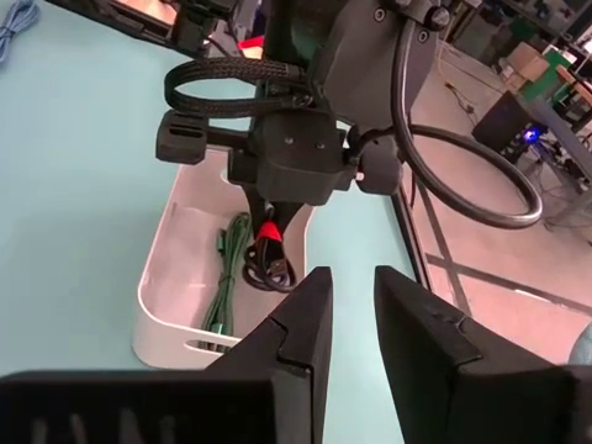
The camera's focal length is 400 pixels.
As for the spot at pixel <464, 19> and the spot at pixel <320, 22>, the farther away is the spot at pixel <464, 19>.
Given the spot at pixel <474, 308> and the tray at pixel <172, 333>, the farther one from the lens is the spot at pixel <474, 308>.
Looking through the camera, the spot at pixel <524, 153> is about 11.3ft away.
Going straight from the tray at pixel <172, 333> to the spot at pixel <553, 170> covers 11.9ft.
The distance from the camera to the spot at pixel <188, 279> comes out to 1.3ft.
The photo places the spot at pixel <560, 180> at a depth of 10.0ft.
